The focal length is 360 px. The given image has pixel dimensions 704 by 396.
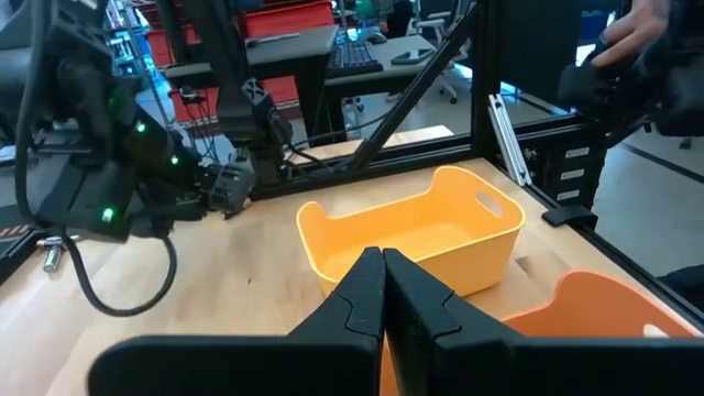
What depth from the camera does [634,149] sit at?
2.213 meters

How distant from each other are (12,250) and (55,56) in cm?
39.2

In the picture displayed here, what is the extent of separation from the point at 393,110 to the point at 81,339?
1.590 feet

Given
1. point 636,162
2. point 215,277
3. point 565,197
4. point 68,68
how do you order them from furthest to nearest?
point 636,162 > point 565,197 > point 215,277 > point 68,68

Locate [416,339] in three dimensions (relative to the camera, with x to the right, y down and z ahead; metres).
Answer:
(0.012, 0.027, 0.069)

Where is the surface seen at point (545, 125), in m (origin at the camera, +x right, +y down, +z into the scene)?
(0.339, -0.135, 0.632)

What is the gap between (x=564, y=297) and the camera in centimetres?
26.7

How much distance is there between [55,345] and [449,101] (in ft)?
11.162

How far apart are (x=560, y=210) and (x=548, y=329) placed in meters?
0.212

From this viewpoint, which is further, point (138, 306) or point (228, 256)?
point (228, 256)

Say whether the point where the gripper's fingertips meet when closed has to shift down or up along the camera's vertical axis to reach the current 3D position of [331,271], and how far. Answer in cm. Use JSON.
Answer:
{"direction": "down", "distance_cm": 6.0}

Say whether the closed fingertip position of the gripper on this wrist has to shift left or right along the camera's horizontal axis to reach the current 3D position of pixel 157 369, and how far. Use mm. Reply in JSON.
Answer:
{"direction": "left", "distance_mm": 30}

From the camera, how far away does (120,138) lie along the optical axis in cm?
30.9

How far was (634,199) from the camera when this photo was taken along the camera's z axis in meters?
1.770

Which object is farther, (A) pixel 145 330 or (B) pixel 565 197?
(B) pixel 565 197

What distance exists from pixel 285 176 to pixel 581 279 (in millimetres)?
435

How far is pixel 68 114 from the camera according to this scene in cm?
27.9

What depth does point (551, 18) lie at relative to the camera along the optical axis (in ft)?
9.045

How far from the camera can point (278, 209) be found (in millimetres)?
543

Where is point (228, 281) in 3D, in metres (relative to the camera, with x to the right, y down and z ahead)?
(-0.149, 0.093, 0.418)

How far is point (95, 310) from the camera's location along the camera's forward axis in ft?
1.317

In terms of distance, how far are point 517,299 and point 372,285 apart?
314mm

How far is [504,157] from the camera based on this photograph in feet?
1.789

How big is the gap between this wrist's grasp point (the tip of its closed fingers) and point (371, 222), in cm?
31.8

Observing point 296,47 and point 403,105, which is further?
point 296,47

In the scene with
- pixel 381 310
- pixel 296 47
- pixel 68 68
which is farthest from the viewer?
pixel 296 47

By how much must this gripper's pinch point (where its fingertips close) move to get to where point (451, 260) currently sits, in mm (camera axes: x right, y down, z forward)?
(71, 30, 190)
